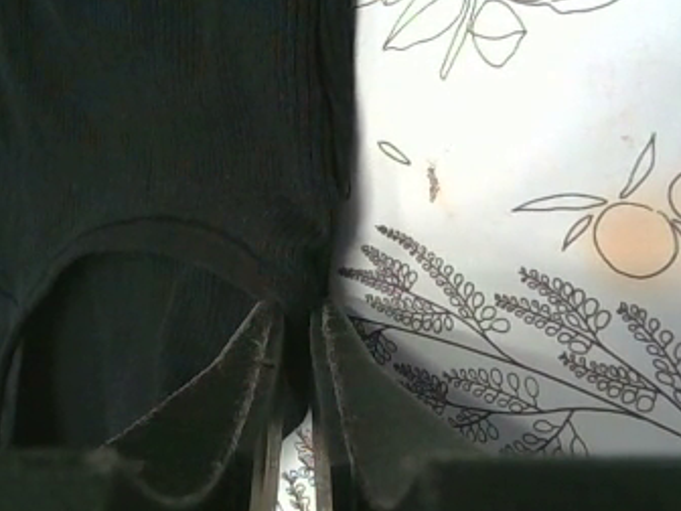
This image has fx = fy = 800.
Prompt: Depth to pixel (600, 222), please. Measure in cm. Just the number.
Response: 11.4

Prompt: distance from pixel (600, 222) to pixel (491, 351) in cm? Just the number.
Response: 2.9

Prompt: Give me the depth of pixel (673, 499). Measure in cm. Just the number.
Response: 3.5

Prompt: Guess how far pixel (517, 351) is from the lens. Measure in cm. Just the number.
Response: 12.8

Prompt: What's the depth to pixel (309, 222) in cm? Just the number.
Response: 14.5

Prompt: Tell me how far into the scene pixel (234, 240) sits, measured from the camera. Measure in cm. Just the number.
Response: 15.8

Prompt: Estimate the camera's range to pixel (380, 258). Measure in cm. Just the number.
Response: 14.3

